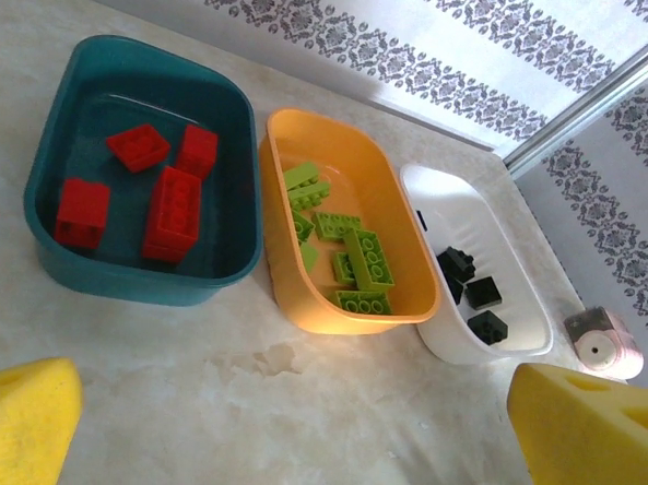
How far ahead, along the approach direction, is the teal container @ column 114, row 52 from the gripper fingers?
A) 133 mm B) 348 mm C) 215 mm

B)

right shift needed to reach the teal container?
A) Yes B) No

B)

by how far is the teal container above or below the gripper axis in the wrist cam image
A) 43 mm down B) 43 mm up

B)

